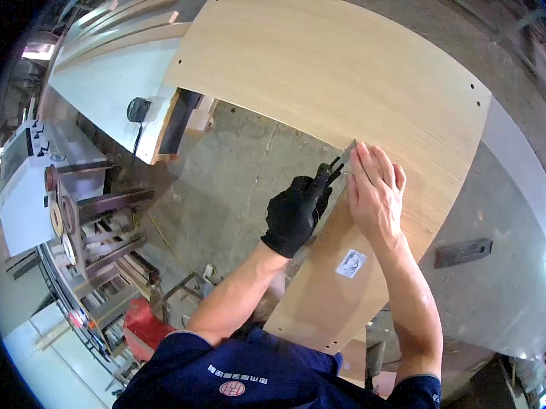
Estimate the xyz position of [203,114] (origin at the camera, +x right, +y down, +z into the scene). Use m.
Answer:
(-0.366, -0.459, 0.967)

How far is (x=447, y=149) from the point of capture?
0.961ft

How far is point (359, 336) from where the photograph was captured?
45.11 inches

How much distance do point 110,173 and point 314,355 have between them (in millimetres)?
2050

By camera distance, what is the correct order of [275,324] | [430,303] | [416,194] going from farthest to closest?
[275,324] > [416,194] > [430,303]

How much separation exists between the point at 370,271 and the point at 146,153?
598mm

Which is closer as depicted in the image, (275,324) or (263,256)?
(263,256)

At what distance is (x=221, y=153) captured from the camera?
1251mm

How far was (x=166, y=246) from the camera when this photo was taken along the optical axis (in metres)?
1.57

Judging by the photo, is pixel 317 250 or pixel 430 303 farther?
pixel 317 250

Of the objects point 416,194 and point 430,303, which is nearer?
point 430,303

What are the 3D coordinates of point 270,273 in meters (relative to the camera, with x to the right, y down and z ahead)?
(-0.006, 0.118, 0.346)

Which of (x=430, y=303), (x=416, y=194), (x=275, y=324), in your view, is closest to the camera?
(x=430, y=303)

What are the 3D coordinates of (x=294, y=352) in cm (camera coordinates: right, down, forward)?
(4.3, 36.6, 42.3)

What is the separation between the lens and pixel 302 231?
1.119ft

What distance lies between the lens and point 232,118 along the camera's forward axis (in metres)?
1.20

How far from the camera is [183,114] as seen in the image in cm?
49.0

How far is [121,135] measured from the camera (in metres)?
0.48

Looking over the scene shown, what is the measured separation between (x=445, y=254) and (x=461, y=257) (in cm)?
5.5

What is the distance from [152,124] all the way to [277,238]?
0.41m

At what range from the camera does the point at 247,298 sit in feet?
1.13

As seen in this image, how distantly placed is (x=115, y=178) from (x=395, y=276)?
205.5 centimetres

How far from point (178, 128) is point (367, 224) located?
51.1 centimetres
